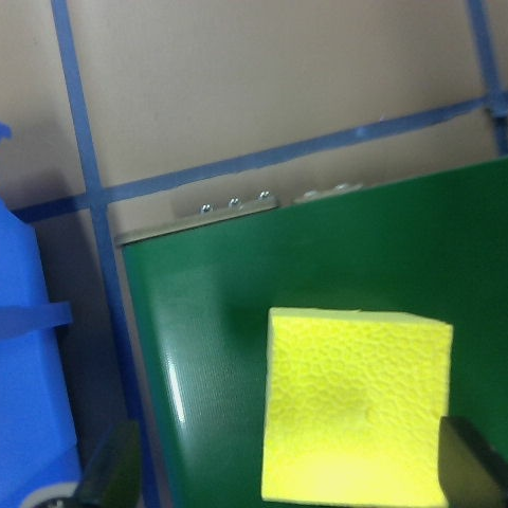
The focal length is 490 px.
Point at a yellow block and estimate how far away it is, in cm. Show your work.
Location: (358, 391)
Edges: (267, 404), (446, 412)
Size in the image = √((446 − 267)² + (412 − 404)²) = 179 px
True size ≈ 6.8 cm
Depth = focal length × true size / size in the image = 490 × 6.8 / 179 = 18.6 cm
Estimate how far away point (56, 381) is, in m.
0.295
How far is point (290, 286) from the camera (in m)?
0.232
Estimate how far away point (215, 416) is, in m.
0.233
